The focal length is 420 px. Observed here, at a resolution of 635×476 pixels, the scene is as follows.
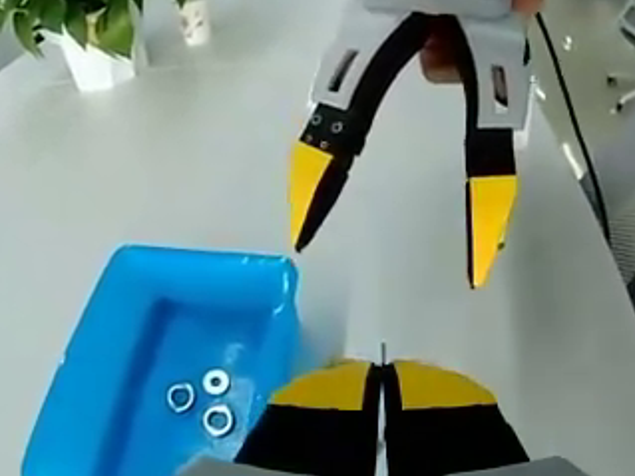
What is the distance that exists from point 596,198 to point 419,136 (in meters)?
0.180

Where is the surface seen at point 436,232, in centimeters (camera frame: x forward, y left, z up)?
(30.2, -8.8, 0.3)

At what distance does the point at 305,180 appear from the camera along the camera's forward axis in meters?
0.194

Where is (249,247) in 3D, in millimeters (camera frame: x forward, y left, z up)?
(314, 51, -8)

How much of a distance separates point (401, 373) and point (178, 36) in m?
0.788

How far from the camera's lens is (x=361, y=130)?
19.5cm

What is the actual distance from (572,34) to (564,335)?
3251 millimetres

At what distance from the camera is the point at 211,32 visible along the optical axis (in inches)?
27.69

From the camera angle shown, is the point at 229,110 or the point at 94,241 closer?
the point at 94,241

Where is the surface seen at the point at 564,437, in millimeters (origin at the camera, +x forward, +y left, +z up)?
(182, -127, -115)

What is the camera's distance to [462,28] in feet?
0.577

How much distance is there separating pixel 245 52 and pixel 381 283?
47.7cm

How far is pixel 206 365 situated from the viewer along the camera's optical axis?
0.245 metres

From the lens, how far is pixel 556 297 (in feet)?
0.807

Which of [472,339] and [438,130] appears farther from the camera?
[438,130]

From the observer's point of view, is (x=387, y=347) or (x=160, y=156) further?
(x=160, y=156)

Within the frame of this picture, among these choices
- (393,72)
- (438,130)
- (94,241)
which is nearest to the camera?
(393,72)

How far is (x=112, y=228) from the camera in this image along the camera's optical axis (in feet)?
1.133

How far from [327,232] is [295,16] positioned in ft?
1.873

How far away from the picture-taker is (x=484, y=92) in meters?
0.170

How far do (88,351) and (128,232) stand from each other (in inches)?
5.83

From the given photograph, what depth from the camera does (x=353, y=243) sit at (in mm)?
304

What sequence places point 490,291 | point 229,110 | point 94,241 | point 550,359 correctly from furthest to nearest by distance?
point 229,110
point 94,241
point 490,291
point 550,359
